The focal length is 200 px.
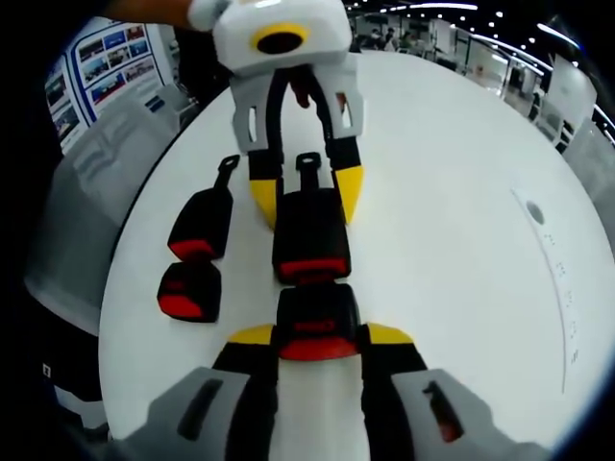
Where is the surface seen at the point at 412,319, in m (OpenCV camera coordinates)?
(0.067, 0.058, 0.120)

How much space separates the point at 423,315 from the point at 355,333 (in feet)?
0.187

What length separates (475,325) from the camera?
4.20 inches

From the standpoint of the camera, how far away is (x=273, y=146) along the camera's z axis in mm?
131

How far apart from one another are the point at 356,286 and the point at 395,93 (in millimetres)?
434

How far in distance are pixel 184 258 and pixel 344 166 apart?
15.1 centimetres

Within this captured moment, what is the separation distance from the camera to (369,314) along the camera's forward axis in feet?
0.415

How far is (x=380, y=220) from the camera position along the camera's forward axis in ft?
0.546

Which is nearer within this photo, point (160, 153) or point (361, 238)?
point (361, 238)

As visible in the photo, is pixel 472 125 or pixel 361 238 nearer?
pixel 361 238

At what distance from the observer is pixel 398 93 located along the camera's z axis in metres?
0.344

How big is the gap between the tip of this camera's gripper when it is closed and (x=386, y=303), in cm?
4.8

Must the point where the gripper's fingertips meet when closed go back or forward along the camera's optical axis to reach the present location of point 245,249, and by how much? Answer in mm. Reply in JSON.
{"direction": "forward", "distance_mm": 40}

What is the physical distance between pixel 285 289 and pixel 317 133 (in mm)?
221

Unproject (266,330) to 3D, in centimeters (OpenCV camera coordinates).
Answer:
(-2.5, 4.9, 9.4)

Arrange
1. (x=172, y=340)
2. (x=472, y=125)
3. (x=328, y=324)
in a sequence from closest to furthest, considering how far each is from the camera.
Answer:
(x=328, y=324) < (x=172, y=340) < (x=472, y=125)

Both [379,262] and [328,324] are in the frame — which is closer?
[328,324]

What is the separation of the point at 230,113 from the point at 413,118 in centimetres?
37.1

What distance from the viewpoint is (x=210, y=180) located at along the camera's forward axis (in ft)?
0.745

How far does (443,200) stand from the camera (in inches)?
6.74

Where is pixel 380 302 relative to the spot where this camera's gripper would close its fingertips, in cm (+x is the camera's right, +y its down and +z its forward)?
(4.1, -1.6, 0.5)

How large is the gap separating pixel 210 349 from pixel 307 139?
256mm

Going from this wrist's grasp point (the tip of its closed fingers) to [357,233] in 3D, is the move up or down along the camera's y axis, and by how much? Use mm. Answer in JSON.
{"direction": "up", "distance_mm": 63}

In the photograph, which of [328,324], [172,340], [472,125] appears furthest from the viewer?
[472,125]

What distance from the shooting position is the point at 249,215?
0.185 metres

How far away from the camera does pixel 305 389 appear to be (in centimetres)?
10.3

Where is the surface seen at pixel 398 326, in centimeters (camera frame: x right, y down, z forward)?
(5.6, 6.1, 11.9)
